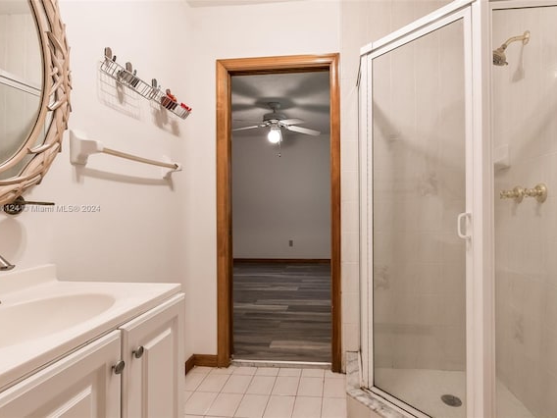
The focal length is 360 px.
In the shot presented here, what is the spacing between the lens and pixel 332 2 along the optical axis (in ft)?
7.76

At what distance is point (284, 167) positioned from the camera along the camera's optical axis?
264 inches

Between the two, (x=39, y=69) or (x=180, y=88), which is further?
(x=180, y=88)

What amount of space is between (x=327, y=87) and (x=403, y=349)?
10.5ft

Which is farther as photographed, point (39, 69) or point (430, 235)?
point (430, 235)

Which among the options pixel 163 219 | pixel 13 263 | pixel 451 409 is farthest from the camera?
pixel 163 219

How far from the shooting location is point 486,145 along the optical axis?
1260 mm

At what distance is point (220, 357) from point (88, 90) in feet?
5.81

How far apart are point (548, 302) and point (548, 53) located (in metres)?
1.00

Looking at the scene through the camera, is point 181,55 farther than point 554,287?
Yes

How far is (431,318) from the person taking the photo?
1.60 meters

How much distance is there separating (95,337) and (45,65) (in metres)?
0.92

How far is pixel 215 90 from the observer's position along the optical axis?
245 cm

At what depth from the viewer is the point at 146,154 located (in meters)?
1.92

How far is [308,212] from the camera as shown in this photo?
665 cm

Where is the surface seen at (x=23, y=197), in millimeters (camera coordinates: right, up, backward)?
(-796, 35, -1161)

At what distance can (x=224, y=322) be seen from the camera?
2.43m

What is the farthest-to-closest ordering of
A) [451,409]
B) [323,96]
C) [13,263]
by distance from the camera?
[323,96], [451,409], [13,263]

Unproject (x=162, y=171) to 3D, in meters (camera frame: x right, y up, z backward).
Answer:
(-0.65, 0.21, -2.08)

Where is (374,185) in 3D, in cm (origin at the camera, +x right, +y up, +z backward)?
(47, 11, -179)

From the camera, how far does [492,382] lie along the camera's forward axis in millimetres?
1252

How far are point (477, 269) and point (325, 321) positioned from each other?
2226mm

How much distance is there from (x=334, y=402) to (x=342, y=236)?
936mm
